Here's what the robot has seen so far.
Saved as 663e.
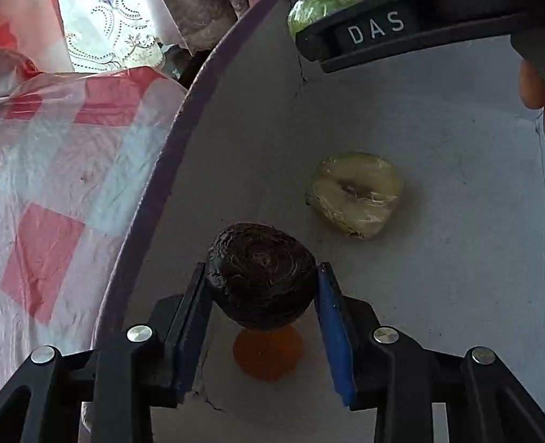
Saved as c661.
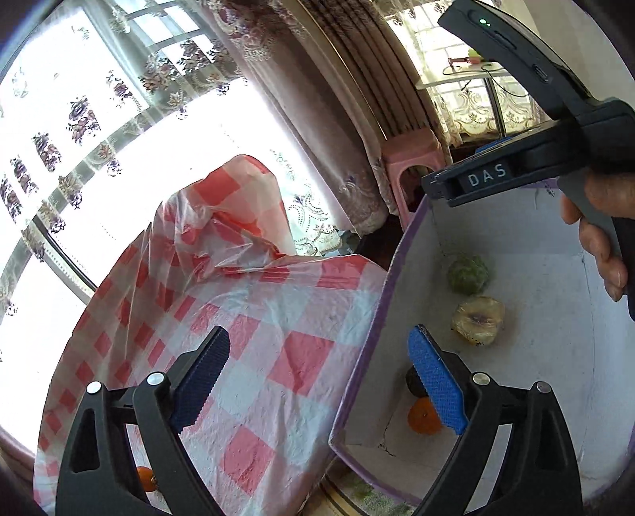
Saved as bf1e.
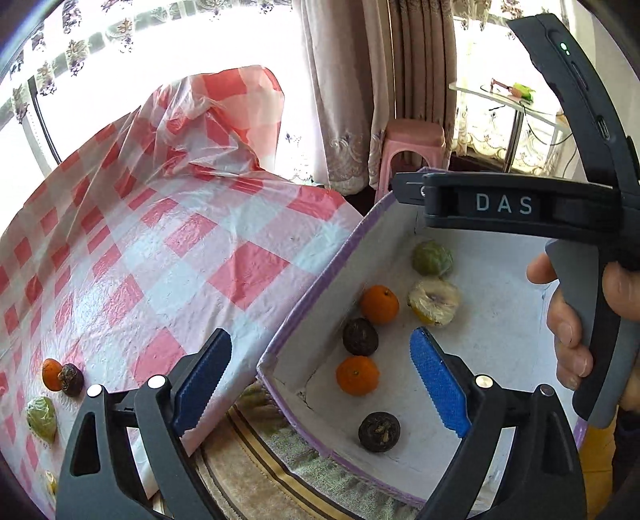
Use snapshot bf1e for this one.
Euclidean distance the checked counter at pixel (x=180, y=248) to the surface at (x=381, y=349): 0.247 meters
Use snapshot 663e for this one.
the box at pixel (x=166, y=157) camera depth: 0.145 meters
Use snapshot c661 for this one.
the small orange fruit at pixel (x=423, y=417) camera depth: 0.185 meters
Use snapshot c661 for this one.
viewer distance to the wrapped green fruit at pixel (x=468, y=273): 0.265 meters
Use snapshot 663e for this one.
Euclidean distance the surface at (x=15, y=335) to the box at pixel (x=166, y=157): 0.127 meters
